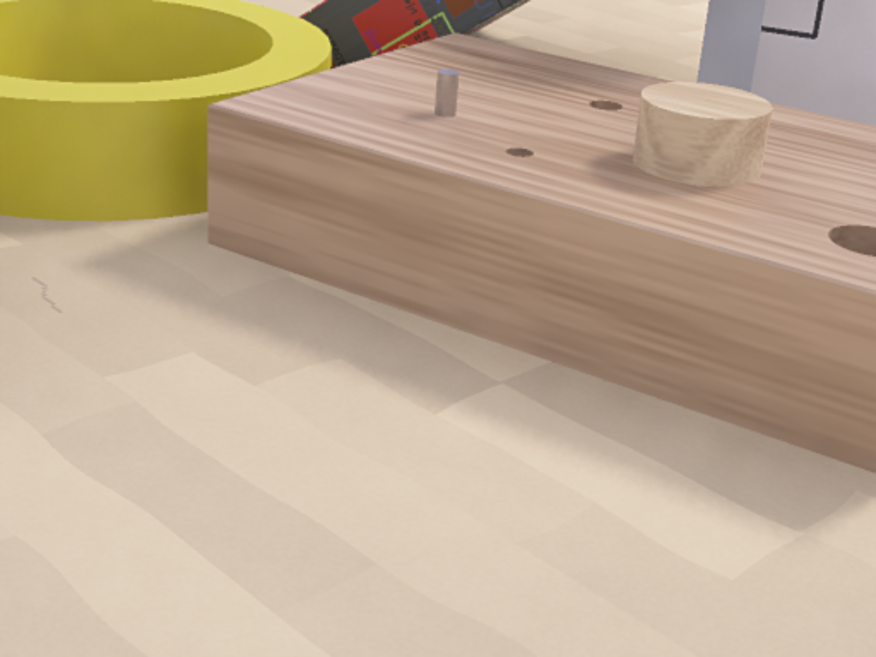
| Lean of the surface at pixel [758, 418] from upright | 0 degrees |
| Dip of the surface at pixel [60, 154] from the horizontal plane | 90 degrees |
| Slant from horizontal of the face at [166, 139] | 90 degrees |
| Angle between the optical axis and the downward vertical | 65 degrees |
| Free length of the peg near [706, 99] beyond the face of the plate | 12 mm |
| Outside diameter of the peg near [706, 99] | 22 mm |
